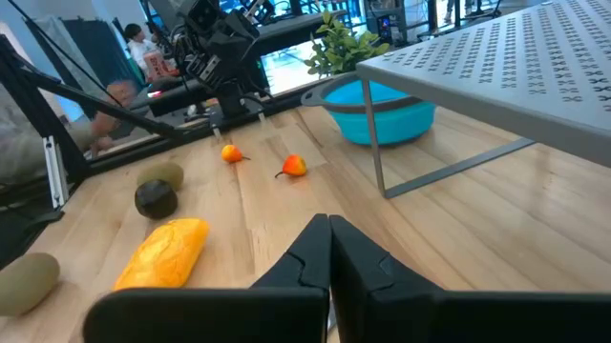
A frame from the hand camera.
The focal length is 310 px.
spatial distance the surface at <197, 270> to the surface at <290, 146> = 28cm
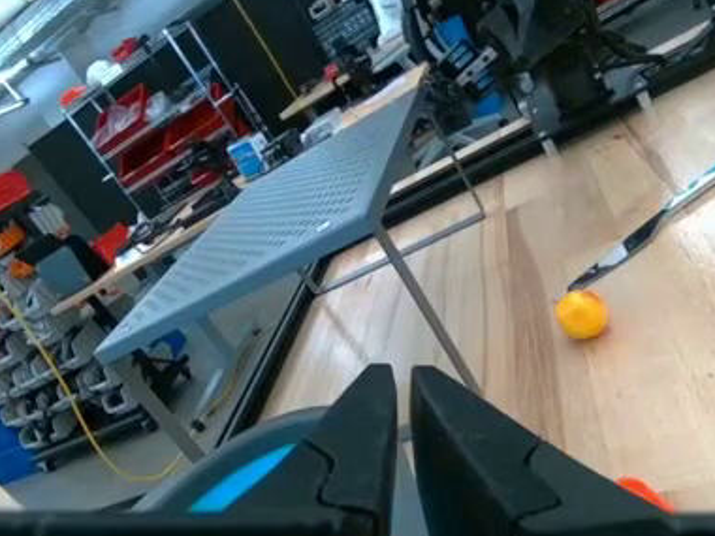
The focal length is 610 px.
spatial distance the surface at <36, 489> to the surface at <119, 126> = 294cm
